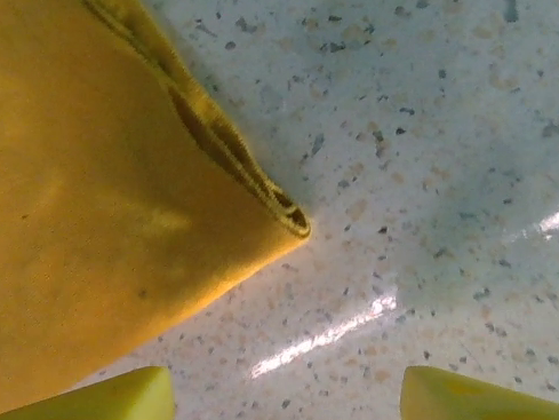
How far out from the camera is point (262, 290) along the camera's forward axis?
0.367ft

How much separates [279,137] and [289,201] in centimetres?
1.4

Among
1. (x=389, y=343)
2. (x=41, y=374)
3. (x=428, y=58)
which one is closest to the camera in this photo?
(x=428, y=58)

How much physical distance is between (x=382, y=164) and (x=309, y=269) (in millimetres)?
31

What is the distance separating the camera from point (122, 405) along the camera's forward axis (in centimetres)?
7.2

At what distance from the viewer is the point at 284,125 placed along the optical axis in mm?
94

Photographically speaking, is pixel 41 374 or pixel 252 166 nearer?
pixel 252 166

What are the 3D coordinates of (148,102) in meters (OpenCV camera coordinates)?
(-0.028, -0.023, 0.096)

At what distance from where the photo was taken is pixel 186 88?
9.3 cm

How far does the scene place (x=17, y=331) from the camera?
0.13 m

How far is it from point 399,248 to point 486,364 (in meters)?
0.04

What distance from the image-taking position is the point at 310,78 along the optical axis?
0.293ft

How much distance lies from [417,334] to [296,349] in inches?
1.23

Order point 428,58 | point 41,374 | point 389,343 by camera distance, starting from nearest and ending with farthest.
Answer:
point 428,58, point 389,343, point 41,374

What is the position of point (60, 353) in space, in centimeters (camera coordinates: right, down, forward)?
(-6.7, 4.3, 13.4)

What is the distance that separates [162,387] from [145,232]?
0.130 feet

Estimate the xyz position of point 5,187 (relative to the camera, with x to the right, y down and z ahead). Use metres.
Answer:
(-0.070, -0.006, 0.114)

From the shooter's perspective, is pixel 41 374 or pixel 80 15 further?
pixel 41 374

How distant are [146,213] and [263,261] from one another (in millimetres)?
31

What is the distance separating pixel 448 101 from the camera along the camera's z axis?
0.09 metres

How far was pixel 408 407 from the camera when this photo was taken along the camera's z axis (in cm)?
8.7

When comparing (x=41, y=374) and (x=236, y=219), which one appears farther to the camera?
(x=41, y=374)

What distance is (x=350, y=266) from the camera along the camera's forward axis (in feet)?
0.34
